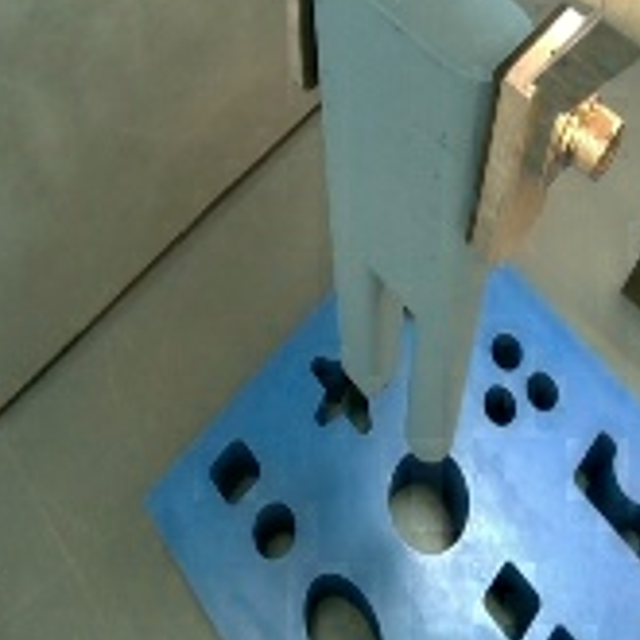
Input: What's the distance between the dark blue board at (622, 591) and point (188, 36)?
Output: 37.5 cm.
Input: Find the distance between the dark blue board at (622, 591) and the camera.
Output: 30.6 cm.
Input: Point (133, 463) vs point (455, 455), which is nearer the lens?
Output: Point (455, 455).
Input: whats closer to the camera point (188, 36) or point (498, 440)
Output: Point (498, 440).
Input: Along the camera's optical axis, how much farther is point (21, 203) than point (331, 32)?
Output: 25.0 cm.
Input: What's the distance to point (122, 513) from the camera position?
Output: 38.4 cm.
